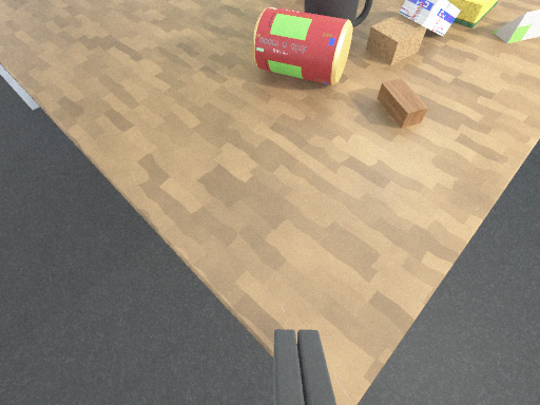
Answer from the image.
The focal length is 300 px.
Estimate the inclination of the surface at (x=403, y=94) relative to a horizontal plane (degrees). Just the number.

0

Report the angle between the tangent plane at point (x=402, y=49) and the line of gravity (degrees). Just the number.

1

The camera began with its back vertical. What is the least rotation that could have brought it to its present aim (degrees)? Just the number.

58

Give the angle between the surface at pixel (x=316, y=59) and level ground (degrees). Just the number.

75

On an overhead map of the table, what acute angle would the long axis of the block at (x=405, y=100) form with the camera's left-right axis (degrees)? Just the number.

72

